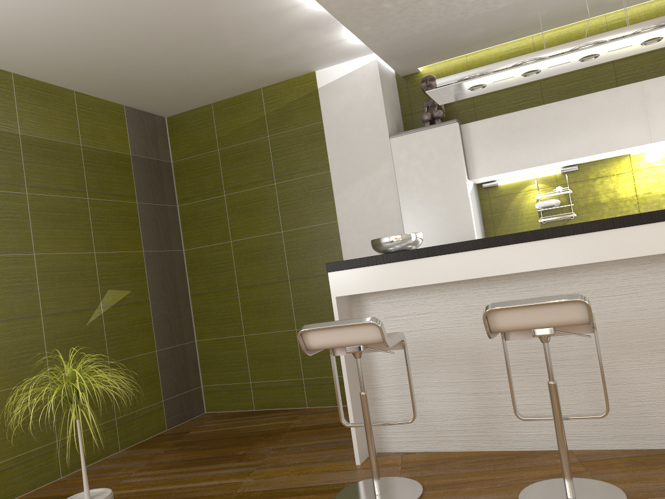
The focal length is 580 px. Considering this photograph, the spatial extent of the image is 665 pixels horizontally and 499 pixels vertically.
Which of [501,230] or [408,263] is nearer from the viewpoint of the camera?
[408,263]

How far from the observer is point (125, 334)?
451 cm

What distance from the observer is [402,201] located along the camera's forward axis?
14.7 feet

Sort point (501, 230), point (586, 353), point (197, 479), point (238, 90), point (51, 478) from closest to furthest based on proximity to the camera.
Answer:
point (586, 353), point (197, 479), point (51, 478), point (501, 230), point (238, 90)

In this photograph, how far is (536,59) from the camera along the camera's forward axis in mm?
2998

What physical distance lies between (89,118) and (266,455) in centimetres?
290

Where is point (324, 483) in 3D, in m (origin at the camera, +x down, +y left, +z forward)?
(1.21, 0.04, 2.99)

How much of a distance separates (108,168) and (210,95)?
1061 mm

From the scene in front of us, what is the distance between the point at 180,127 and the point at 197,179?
52 centimetres

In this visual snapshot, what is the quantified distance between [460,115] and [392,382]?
2449mm

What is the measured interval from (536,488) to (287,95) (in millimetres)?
3552

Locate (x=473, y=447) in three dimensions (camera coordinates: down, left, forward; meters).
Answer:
(1.08, -0.77, 3.14)

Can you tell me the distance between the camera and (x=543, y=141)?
13.7 feet

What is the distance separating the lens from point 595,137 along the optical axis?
4039mm

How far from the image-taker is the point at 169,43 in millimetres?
3845

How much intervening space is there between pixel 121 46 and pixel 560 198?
3354 mm

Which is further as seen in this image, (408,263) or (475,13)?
(475,13)

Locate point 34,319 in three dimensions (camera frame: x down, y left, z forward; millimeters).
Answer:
(465, 1969, 3800)

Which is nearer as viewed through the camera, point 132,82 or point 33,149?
point 33,149

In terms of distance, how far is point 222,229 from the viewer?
202 inches

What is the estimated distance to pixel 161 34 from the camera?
370 cm

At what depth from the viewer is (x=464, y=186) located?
14.0 ft

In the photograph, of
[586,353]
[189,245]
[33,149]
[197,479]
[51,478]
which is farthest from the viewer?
[189,245]
